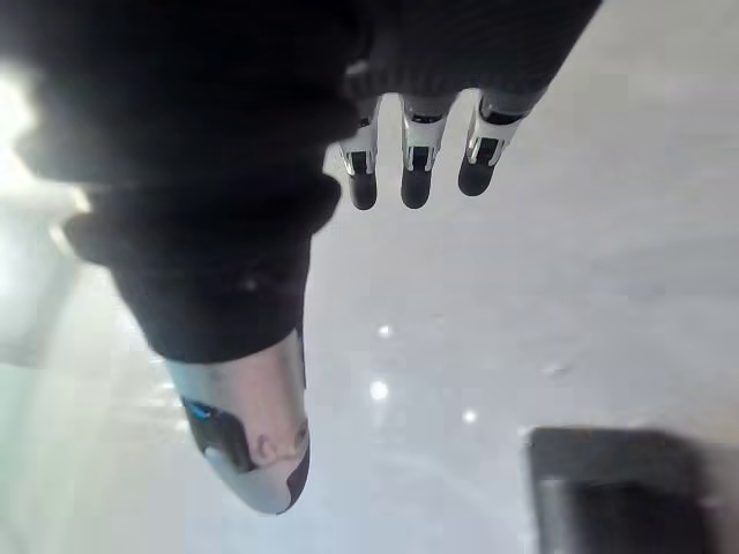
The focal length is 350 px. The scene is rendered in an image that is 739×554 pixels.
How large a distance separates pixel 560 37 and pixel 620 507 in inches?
6.18

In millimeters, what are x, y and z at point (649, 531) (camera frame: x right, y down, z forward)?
(104, 87, 122)

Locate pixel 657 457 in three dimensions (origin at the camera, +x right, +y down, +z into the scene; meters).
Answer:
(0.112, 0.064, 0.129)

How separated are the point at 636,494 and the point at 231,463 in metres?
0.15

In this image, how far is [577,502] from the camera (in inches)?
5.38

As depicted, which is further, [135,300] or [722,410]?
[722,410]

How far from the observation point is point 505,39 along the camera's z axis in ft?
0.21

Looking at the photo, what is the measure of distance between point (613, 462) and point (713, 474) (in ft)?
0.10

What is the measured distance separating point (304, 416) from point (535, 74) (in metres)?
0.09

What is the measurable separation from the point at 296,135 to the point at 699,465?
17.1 cm

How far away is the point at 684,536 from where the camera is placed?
116mm

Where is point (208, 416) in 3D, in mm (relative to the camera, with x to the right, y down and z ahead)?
(-27, 23, 62)

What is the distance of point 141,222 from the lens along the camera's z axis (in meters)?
0.04

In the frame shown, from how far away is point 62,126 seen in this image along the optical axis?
0.136 feet

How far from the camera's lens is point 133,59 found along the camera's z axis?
3.8 centimetres

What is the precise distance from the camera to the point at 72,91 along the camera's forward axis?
4.0 centimetres

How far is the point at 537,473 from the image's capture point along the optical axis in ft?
0.49

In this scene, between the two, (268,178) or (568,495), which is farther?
(568,495)

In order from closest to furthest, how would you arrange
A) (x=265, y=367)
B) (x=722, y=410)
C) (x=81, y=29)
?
1. (x=81, y=29)
2. (x=265, y=367)
3. (x=722, y=410)

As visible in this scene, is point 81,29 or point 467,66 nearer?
point 81,29

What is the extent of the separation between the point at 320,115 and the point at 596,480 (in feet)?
0.55

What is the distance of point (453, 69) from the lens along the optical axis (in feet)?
0.22

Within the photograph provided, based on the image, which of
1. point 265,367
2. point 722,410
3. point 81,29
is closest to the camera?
point 81,29
